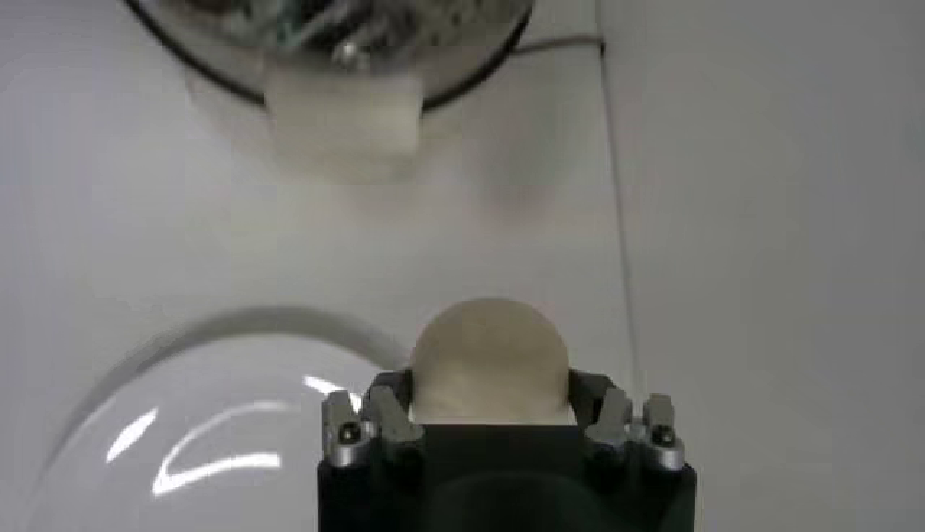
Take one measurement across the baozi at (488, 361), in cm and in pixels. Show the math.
Real span ≈ 7.5 cm
Edges: (411, 361), (568, 361)
Apparent span = 568 − 411 = 157 px
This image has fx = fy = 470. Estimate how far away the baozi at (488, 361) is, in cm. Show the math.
Depth = focal length × real span ÷ apparent span = 470 × 7.5 ÷ 157 = 22.5 cm
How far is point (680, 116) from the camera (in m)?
0.425
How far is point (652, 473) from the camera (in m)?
0.145
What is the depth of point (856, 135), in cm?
28.5
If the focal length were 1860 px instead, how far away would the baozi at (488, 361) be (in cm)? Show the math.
Depth = focal length × real span ÷ apparent span = 1860 × 7.5 ÷ 157 = 88.9 cm
